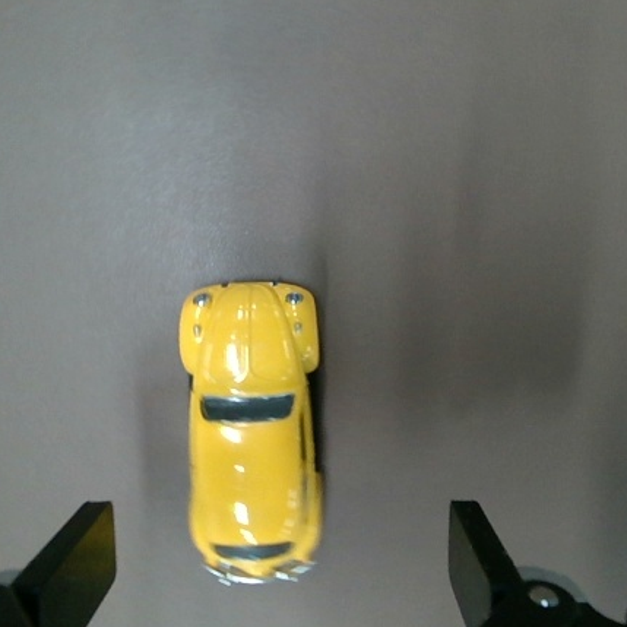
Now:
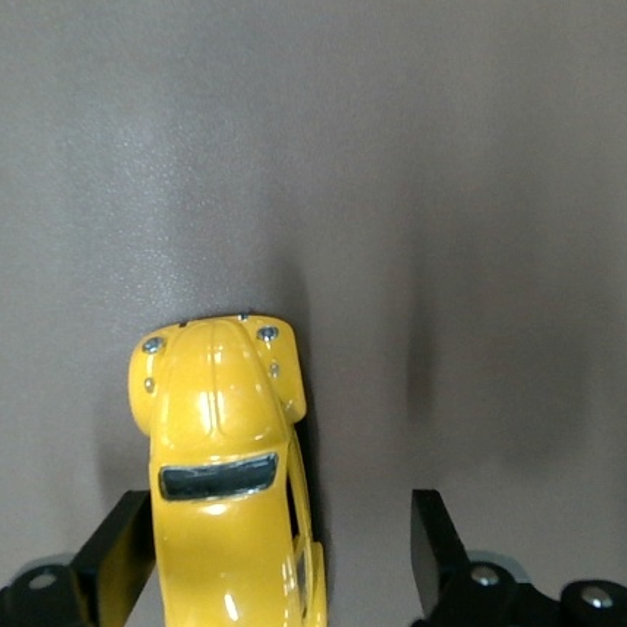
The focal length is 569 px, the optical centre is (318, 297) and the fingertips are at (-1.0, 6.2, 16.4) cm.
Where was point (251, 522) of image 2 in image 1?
[268, 444]
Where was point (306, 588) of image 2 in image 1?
[307, 503]
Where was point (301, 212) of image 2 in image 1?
[330, 201]
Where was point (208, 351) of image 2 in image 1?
[246, 309]
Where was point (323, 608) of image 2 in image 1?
[319, 522]
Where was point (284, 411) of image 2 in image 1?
[302, 361]
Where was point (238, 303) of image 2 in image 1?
[271, 272]
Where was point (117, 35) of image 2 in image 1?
[193, 42]
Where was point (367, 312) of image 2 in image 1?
[376, 288]
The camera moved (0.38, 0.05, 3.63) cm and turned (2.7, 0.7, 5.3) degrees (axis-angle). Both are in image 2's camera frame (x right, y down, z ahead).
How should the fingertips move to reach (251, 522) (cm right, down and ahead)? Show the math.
In image 1: (268, 444)
Lens distortion: small
Without the rotation = (268, 444) rotated by (-2.7, -0.7, -5.3) degrees = (276, 478)
Disparity in y = 478 − 522 = -44 px
Pixels from centre = 478 − 297 = 181 px
Depth = (focal length × move down − pixels from centre × move ahead) / disparity = (569 × 0.05 − 181 × 3.63) / (-44) = (28.45 − 657.03) / (-44) = -628.58 / (-44) = 14.3 cm
Right of the camera = (x − centre x) × depth / focal length = (251 − 318) × 14.3 / 569 = -1.7 cm
Down from the camera = (y − centre y) × depth / focal length = (522 − 297) × 14.3 / 569 = 5.7 cm
From the fingertips = (right, down, depth) − fingertips = (-1.7, 5.7, 14.3) − (-1.0, 6.2, 16.4) = (-0.7, -0.5, -2.1) cm
If I closed now, would that point be between the fingertips? yes
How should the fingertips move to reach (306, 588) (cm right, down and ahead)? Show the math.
In image 1: (307, 503)
Lens distortion: small
Without the rotation = (307, 503) rotated by (-2.7, -0.7, -5.3) degrees = (320, 534)
Disparity in y = 534 − 588 = -54 px
Pixels from centre = 534 − 297 = 237 px
Depth = (focal length × move down − pixels from centre × move ahead) / disparity = (569 × 0.05 − 237 × 3.63) / (-54) = (28.45 − 860.31) / (-54) = -831.86 / (-54) = 15.4 cm
Right of the camera = (x − centre x) × depth / focal length = (306 − 318) × 15.4 / 569 = -0.3 cm
Down from the camera = (y − centre y) × depth / focal length = (588 − 297) × 15.4 / 569 = 7.9 cm
From the fingertips = (right, down, depth) − fingertips = (-0.3, 7.9, 15.4) − (-1.0, 6.2, 16.4) = (0.7, 1.7, -1.0) cm
If I closed now, would that point be between the fingertips? maybe
